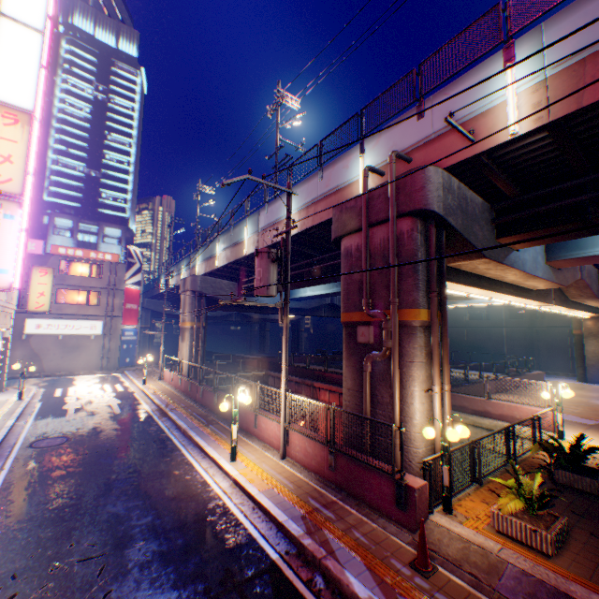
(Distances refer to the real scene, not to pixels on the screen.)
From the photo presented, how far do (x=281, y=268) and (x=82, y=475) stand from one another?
9.14 meters

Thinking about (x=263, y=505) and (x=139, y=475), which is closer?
(x=263, y=505)

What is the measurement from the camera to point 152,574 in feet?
18.5

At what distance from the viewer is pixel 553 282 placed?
47.8ft

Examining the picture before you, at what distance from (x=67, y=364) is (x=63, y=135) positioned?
47.7 m

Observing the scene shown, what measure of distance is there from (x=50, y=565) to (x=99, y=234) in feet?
206

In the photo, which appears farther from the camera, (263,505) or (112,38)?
(112,38)

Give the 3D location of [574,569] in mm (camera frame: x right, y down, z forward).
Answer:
(4976, 4892, 5426)

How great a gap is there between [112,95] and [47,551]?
7699 centimetres

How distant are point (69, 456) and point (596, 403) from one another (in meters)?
28.5

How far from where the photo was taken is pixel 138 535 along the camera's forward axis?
666 cm

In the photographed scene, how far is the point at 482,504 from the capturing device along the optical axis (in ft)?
24.5

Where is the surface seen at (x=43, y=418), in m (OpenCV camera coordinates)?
(-12.89, 6.01, 15.09)

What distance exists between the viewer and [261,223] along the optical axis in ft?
59.6

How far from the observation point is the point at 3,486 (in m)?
8.63

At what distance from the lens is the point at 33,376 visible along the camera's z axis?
27328 mm

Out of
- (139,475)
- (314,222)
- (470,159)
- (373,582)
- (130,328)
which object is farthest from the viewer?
(130,328)

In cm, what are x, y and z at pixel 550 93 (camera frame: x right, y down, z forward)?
(586, -482, 699)

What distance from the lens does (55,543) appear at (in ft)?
20.9

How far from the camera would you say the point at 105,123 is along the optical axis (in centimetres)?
5828

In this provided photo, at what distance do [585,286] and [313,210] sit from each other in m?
18.3

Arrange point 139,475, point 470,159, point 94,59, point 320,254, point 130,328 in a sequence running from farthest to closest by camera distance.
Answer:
point 94,59, point 130,328, point 320,254, point 139,475, point 470,159

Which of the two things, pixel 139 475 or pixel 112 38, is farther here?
pixel 112 38
